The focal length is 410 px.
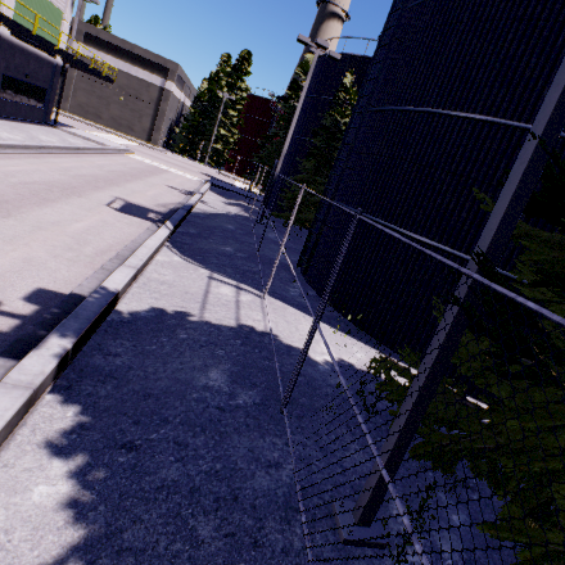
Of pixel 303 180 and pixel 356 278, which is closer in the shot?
pixel 356 278

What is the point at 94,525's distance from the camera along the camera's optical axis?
394 centimetres

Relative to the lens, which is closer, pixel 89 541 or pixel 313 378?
pixel 89 541

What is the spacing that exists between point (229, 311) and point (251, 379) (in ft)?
9.94

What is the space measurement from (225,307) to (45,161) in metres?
15.0

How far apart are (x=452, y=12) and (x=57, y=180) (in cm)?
1478

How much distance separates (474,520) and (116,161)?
30.1 meters

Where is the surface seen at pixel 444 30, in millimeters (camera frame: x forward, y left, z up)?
(10459, -4276, 6577)

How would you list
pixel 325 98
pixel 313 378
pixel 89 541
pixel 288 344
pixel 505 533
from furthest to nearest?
pixel 325 98
pixel 288 344
pixel 313 378
pixel 89 541
pixel 505 533

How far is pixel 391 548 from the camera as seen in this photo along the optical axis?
421cm

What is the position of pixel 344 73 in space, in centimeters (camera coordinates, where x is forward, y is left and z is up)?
(2857, -446, 1442)

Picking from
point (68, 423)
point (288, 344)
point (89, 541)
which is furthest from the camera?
point (288, 344)

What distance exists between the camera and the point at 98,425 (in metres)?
5.22

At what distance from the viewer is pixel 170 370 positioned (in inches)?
258

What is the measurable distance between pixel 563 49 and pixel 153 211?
583 inches

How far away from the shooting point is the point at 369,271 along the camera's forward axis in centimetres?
1138

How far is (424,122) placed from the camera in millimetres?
10503

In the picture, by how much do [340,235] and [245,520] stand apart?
9.80 m

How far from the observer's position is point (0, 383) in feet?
15.5

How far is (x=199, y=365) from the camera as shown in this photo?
6760 mm

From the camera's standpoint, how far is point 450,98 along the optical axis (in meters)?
9.97

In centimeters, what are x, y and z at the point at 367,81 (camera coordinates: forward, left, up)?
(1322, -282, 647)

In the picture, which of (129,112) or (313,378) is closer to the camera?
(313,378)
